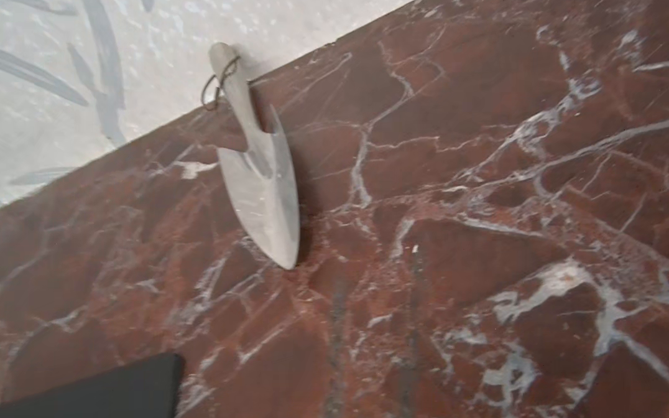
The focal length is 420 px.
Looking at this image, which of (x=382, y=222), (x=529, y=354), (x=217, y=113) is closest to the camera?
(x=529, y=354)

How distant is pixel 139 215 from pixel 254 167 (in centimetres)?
13.7

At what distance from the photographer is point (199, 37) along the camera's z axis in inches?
19.09

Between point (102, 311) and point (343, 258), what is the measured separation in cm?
21.3

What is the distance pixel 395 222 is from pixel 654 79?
18.2 cm

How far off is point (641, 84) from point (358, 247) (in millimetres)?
204

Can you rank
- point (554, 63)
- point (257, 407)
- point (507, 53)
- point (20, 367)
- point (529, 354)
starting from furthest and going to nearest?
1. point (20, 367)
2. point (507, 53)
3. point (554, 63)
4. point (257, 407)
5. point (529, 354)

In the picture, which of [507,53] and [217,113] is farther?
[217,113]

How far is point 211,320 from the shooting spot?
0.971 ft

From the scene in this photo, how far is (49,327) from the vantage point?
1.232 ft

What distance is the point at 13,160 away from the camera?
0.571m

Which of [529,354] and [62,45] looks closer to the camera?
[529,354]

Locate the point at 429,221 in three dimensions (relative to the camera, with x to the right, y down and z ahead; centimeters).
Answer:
(6.2, 0.9, 26.8)

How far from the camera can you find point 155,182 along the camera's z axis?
17.44 inches

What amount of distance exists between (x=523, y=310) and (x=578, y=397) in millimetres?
47

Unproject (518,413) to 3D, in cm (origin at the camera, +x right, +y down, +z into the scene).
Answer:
(8.5, 8.9, 17.8)

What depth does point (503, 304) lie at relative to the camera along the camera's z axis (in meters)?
0.212

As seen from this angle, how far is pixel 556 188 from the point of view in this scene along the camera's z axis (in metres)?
0.241

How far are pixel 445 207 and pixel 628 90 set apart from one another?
0.442 feet

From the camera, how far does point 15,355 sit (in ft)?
1.222

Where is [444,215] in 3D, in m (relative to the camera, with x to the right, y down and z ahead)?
(0.071, 0.005, 0.265)

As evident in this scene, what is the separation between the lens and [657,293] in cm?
18.2
